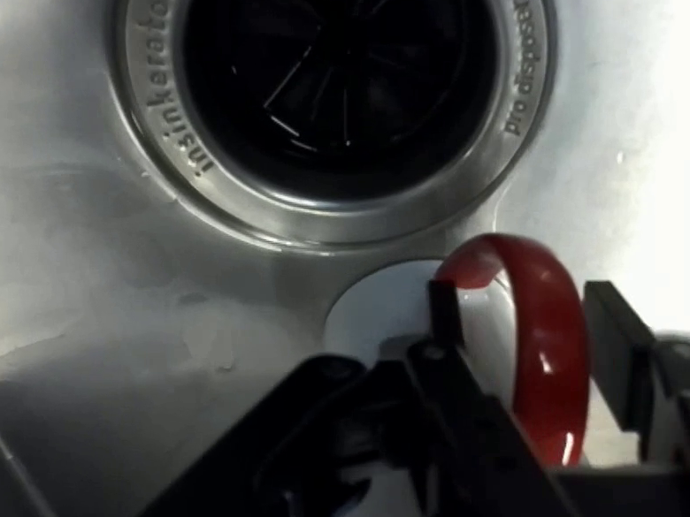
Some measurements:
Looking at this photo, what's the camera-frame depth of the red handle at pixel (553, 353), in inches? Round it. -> It's 5 inches away.
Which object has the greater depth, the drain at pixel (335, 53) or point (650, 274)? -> My answer is point (650, 274).
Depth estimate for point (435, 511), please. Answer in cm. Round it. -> It's 10 centimeters away.
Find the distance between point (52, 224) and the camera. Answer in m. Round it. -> Maybe 0.21 meters.
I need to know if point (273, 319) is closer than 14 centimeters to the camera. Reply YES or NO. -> NO.
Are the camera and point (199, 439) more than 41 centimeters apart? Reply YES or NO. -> NO.
